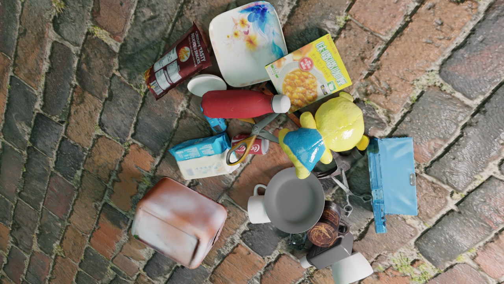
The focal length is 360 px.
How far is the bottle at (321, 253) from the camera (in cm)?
105.4
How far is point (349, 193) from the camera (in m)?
0.97
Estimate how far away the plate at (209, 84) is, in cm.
96.0
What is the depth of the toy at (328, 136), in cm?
86.2
